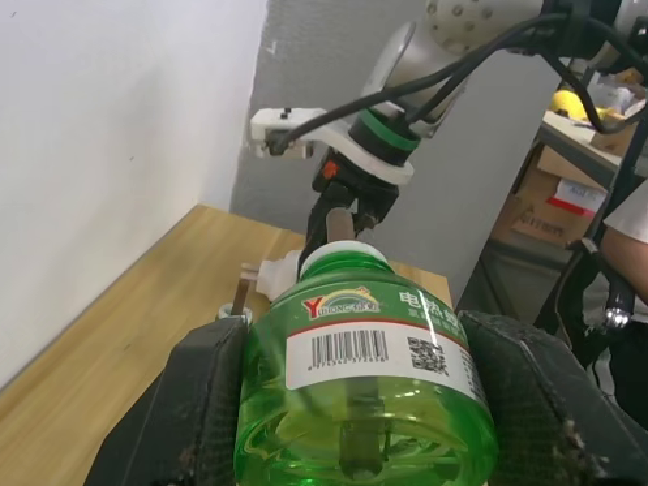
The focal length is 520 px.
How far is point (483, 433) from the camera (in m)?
0.07
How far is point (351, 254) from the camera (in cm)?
10.9
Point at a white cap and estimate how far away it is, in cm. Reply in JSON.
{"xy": [347, 245], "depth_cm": 11.3}
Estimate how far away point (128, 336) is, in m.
0.37
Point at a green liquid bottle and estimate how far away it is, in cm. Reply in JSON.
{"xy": [368, 428], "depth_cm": 7.1}
